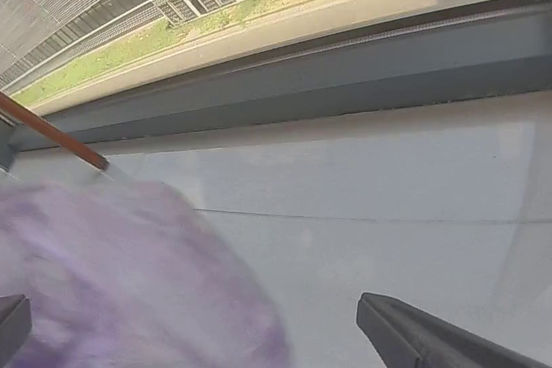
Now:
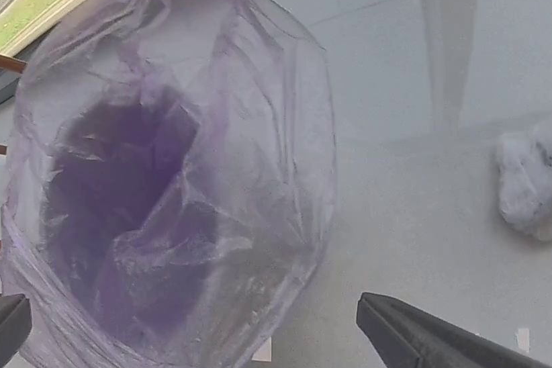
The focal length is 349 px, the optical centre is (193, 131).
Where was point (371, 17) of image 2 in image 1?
[480, 246]
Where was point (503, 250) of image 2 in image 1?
out of view
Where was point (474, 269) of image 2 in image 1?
out of view
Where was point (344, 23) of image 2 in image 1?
[440, 241]
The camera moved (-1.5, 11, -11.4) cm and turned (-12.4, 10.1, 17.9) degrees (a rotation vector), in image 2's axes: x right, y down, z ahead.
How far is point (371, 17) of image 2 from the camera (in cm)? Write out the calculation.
Match in image 1: (480, 246)
Lens distortion: too large to triangulate
Depth by eye ≈ 39.3 cm
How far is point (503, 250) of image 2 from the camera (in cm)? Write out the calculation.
Match in image 1: out of view, so can't triangulate
Depth by eye ≈ 25.8 cm
